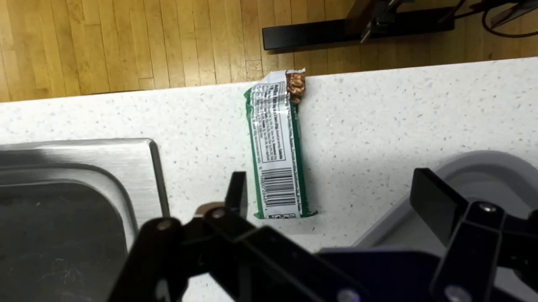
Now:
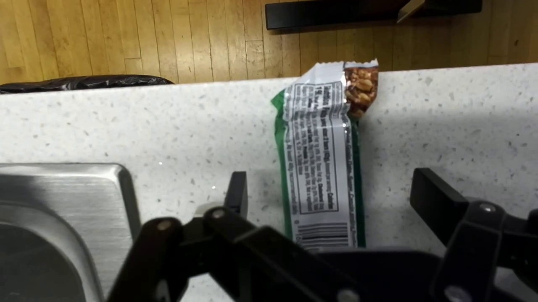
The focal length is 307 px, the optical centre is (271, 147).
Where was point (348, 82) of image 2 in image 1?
[288, 81]
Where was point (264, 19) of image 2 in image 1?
[261, 41]
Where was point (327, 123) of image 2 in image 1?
[276, 106]
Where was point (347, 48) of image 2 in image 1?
[337, 64]
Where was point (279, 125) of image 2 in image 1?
[248, 108]
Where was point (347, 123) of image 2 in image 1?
[288, 106]
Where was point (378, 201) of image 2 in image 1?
[315, 158]
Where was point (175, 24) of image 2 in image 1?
[183, 48]
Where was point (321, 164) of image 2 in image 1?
[273, 131]
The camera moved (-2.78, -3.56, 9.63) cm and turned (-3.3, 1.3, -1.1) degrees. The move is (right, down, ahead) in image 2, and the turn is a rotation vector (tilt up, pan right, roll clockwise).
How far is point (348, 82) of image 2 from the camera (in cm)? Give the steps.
Same point in image 1: (288, 81)
Lens distortion: small
With the camera's turn undone = (288, 81) rotated by (3.3, -1.3, 1.1) degrees = (283, 63)
Disparity in x = 283 - 348 = -65 px
Pixels from centre = 283 - 271 = 12 px
Depth = (focal length · move right - pixels from centre · move ahead) / disparity = (307 · (-2.78) - 12 · 9.63) / (-65) = (-853.46 - 115.56) / (-65) = -969.02 / (-65) = 14.9 cm
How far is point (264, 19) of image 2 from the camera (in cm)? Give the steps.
Same point in image 1: (261, 41)
Lens distortion: small
With the camera's turn undone = (261, 41) rotated by (3.3, -1.3, 1.1) degrees = (256, 20)
Disparity in x = 256 - 264 = -8 px, too small to triangulate
Depth by eye ≈ 97.6 cm
